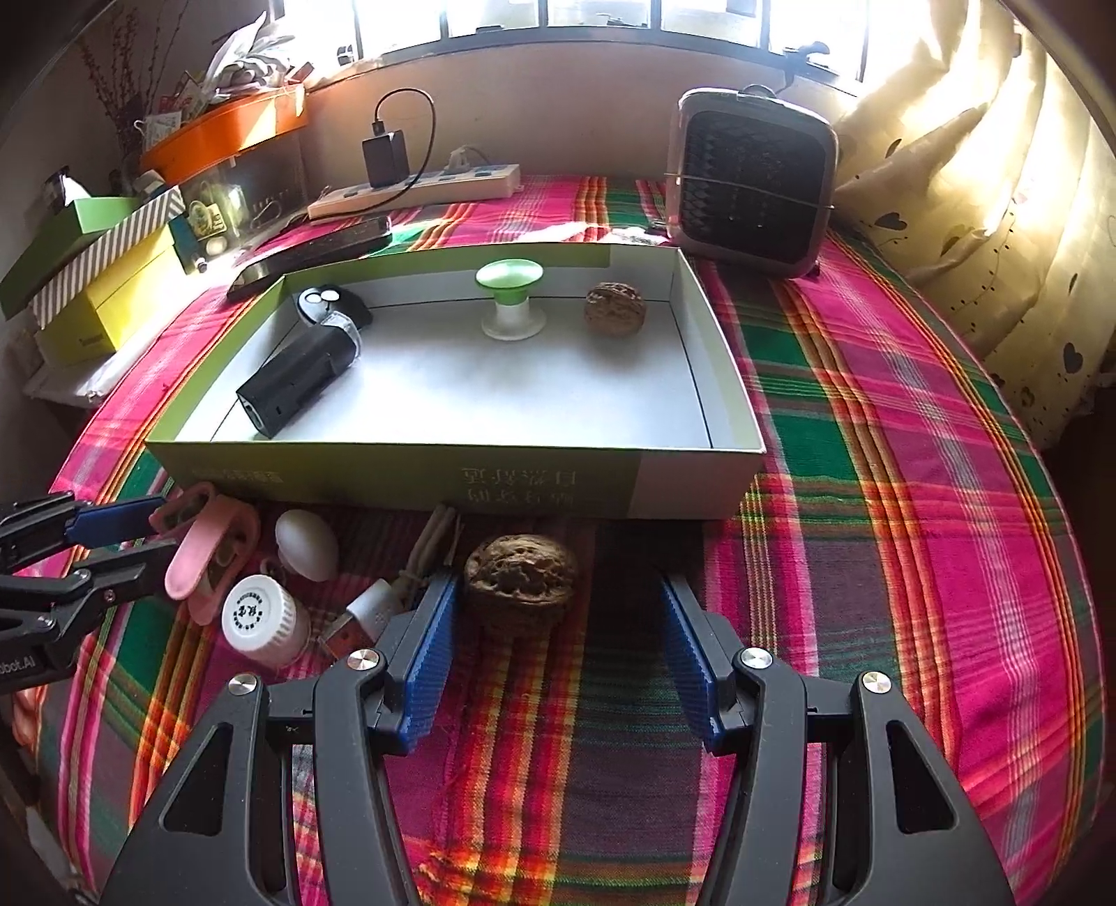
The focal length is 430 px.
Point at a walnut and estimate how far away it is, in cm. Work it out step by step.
Location: (614, 308)
Opposite edges: (584, 310), (646, 310)
Span in pixels = 646 - 584 = 62 px
True span: about 2.9 cm
Distance = focal length * true span / span in pixels = 430 * 2.9 / 62 = 20.1 cm
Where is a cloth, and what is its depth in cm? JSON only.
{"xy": [523, 686], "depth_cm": 11.0}
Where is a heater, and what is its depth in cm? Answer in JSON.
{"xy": [754, 185], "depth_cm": 21.6}
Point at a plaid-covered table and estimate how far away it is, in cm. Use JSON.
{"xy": [907, 433], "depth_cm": 16.7}
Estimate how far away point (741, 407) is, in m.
0.127
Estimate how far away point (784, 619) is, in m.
0.118
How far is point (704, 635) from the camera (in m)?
0.085
